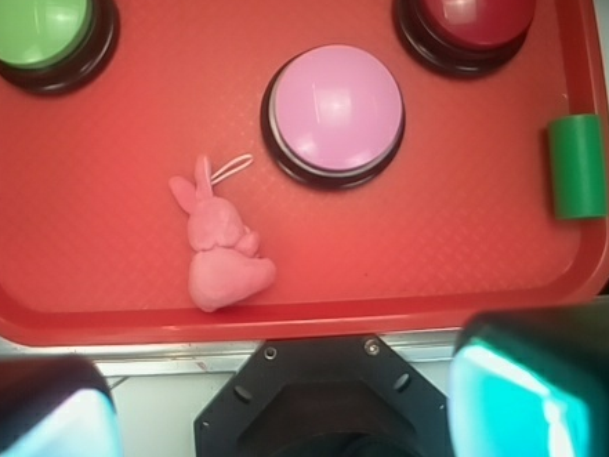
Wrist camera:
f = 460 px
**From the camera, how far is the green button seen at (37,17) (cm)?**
Around 25.8 cm.

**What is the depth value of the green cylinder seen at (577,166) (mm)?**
Around 278 mm.

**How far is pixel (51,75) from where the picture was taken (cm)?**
Around 27.3 cm.

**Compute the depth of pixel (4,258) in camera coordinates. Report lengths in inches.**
Around 11.2 in.

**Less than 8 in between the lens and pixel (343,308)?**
No.

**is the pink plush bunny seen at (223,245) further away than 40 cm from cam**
No.

